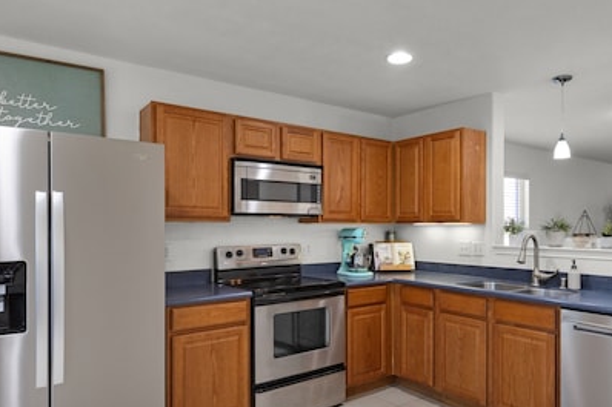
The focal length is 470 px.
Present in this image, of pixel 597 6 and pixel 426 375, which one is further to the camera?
pixel 426 375

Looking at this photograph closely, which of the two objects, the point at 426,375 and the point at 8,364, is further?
the point at 426,375

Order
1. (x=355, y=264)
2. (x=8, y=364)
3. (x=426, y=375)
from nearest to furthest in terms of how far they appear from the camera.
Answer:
(x=8, y=364) < (x=426, y=375) < (x=355, y=264)

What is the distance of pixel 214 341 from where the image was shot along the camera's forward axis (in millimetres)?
2924

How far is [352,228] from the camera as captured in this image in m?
4.32

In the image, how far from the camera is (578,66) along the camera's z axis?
3.20m

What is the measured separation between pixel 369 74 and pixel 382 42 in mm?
597

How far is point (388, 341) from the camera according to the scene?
377 cm

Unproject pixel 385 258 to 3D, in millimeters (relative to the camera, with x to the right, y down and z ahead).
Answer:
(741, 516, 4249)

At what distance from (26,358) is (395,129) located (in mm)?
3702

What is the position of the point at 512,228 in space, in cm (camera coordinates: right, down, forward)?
(176, 21, 383)

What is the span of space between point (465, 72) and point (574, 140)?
3.69m

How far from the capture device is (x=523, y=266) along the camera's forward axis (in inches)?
138

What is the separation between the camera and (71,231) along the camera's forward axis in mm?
2320

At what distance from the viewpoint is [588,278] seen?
10.1 feet

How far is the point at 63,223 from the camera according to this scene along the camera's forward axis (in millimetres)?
2300

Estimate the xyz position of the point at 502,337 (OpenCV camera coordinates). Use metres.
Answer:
(1.30, 0.88, 2.96)

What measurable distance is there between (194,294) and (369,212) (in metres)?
1.83

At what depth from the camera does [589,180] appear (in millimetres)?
7913

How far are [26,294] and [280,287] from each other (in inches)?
60.1

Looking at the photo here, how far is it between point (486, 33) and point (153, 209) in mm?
2140

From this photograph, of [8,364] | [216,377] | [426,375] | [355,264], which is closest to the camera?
[8,364]

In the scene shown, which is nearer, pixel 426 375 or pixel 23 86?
pixel 23 86
